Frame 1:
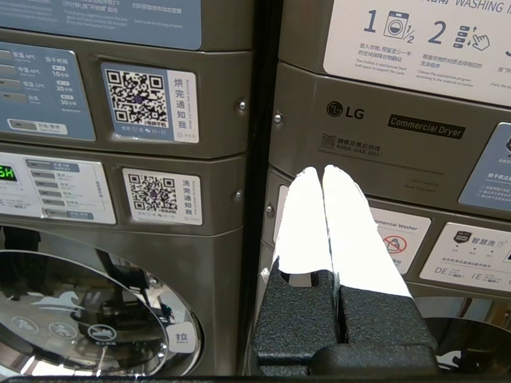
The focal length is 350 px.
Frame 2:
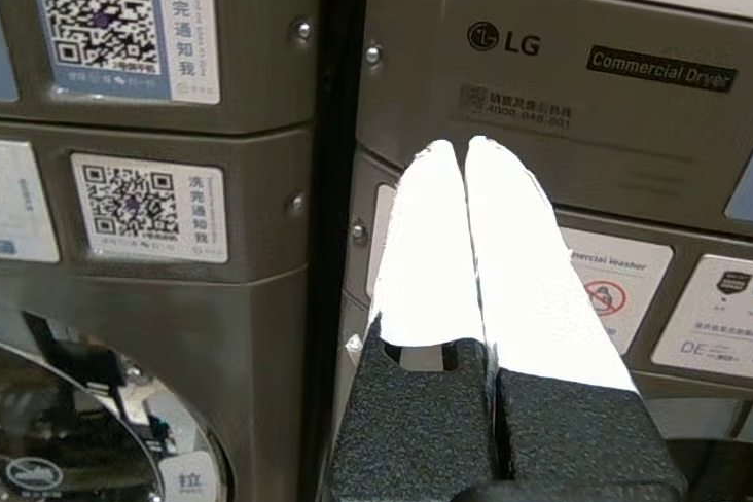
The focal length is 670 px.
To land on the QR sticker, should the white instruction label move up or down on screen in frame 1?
Up.
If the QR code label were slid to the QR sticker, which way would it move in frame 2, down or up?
Up.
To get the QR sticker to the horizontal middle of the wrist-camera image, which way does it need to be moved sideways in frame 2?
Right.
